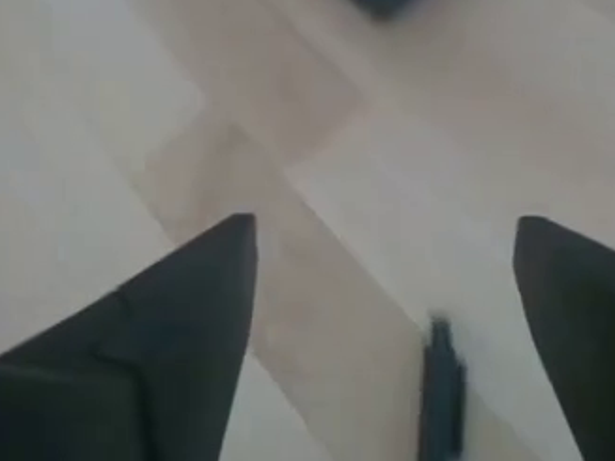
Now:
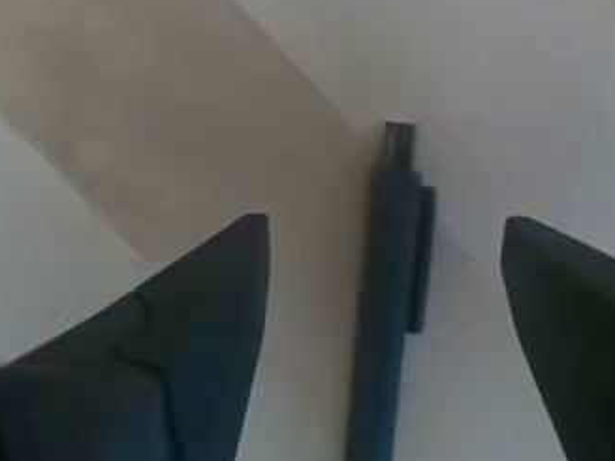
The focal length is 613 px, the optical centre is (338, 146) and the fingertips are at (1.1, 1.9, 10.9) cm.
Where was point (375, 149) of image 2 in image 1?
[428, 338]
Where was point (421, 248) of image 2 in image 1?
[459, 391]
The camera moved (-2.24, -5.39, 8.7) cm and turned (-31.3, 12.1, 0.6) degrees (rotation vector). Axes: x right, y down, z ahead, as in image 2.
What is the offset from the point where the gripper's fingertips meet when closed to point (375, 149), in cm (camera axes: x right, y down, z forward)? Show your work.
Same point in image 1: (428, 338)
Lens distortion: small
Without the rotation = (428, 338) rotated by (31.3, -12.1, -0.6) degrees = (294, -7)
Disparity in y = -7 − 149 = -156 px
Pixels from centre = -7 − 146 = -153 px
Depth = (focal length × move down − pixels from centre × move ahead) / disparity = (613 × (-5.39) − (-153) × 8.7) / (-156) = (-3304.07 − (-1331.1)) / (-156) = -1972.97 / (-156) = 12.6 cm
Right of the camera = (x − centre x) × depth / focal length = (375 − 338) × 12.6 / 613 = 0.8 cm
Down from the camera = (y − centre y) × depth / focal length = (149 − 146) × 12.6 / 613 = 0.1 cm
From the fingertips = (right, down, depth) − fingertips = (0.8, 0.1, 12.6) − (1.1, 1.9, 10.9) = (-0.3, -1.8, 1.7) cm
Would the fingertips close on that exact spot? no
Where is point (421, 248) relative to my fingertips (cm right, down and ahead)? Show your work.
Same point in image 1: (459, 391)
Lens distortion: small
Without the rotation = (459, 391) rotated by (31.3, -12.1, -0.6) degrees = (322, 40)
Disparity in y = 40 − 248 = -208 px
Pixels from centre = 40 − 146 = -106 px
Depth = (focal length × move down − pixels from centre × move ahead) / disparity = (613 × (-5.39) − (-106) × 8.7) / (-208) = (-3304.07 − (-922.2)) / (-208) = -2381.87 / (-208) = 11.5 cm
Right of the camera = (x − centre x) × depth / focal length = (421 − 338) × 11.5 / 613 = 1.6 cm
Down from the camera = (y − centre y) × depth / focal length = (248 − 146) × 11.5 / 613 = 1.9 cm
From the fingertips = (right, down, depth) − fingertips = (1.6, 1.9, 11.5) − (1.1, 1.9, 10.9) = (0.5, 0.0, 0.6) cm
Would the fingertips close on that exact spot? yes
